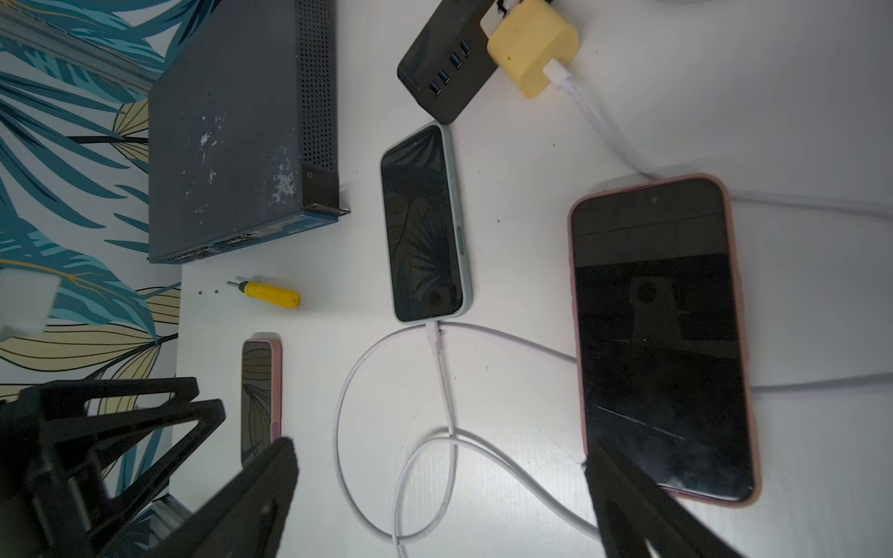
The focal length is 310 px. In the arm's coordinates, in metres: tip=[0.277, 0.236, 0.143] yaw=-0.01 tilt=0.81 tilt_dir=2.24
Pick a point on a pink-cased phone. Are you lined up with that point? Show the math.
Pink-cased phone: at (677, 179)
Where the gripper would land if lowered vertically: (552, 384)
Offset right in the image ≈ 0.073 m
Offset up in the image ≈ 0.106 m
Image right, in the arm's axes = (cos(yaw), sin(yaw)) = (cos(-0.01), sin(-0.01)) = (1.000, -0.010)
Image up, in the arm's axes = (-sin(yaw), cos(yaw)) = (0.010, 1.000)
Move = offset right × image right + offset up × image up = 0.073 × (1.000, -0.010) + 0.106 × (0.010, 1.000) = (0.074, 0.105) m
Goal = tip + move = (0.277, 0.236) + (0.074, 0.105) = (0.351, 0.341) m
Distance to move = √(0.074² + 0.105²) = 0.128 m
Lined up (within 0.02 m)? 0.128 ≥ 0.02, so no
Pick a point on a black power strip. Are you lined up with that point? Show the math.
Black power strip: at (444, 68)
Where the gripper would land if lowered vertically: (552, 384)
Offset right in the image ≈ -0.051 m
Offset up in the image ≈ 0.200 m
Image right, in the arm's axes = (cos(yaw), sin(yaw)) = (cos(-0.01), sin(-0.01)) = (1.000, -0.010)
Image up, in the arm's axes = (-sin(yaw), cos(yaw)) = (0.010, 1.000)
Move = offset right × image right + offset up × image up = -0.051 × (1.000, -0.010) + 0.200 × (0.010, 1.000) = (-0.049, 0.201) m
Goal = tip + move = (0.277, 0.236) + (-0.049, 0.201) = (0.228, 0.437) m
Distance to move = √((-0.049)² + 0.201²) = 0.207 m
Lined up (within 0.02 m)? 0.207 ≥ 0.02, so no
